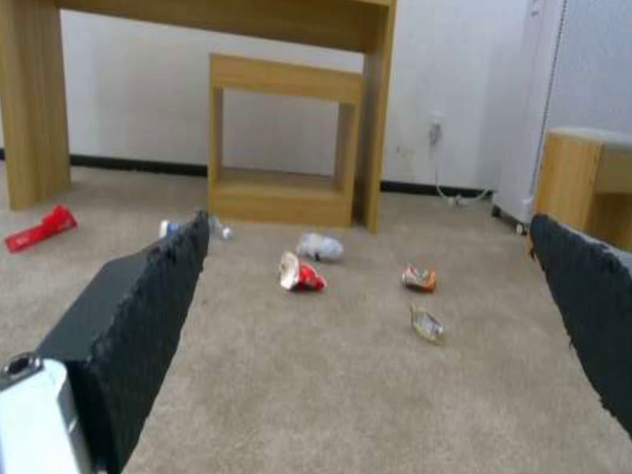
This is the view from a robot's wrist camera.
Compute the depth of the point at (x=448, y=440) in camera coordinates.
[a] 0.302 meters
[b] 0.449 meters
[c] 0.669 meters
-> [c] 0.669 meters
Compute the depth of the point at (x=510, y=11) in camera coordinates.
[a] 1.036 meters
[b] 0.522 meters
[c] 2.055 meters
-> [c] 2.055 meters
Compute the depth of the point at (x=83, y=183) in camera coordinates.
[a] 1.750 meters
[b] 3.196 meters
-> [a] 1.750 meters
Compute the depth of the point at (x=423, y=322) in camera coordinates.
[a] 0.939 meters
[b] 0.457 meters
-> [a] 0.939 meters
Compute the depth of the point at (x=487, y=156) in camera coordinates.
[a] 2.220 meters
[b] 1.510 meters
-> [a] 2.220 meters
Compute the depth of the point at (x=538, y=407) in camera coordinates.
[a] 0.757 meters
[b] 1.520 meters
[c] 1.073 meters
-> [a] 0.757 meters
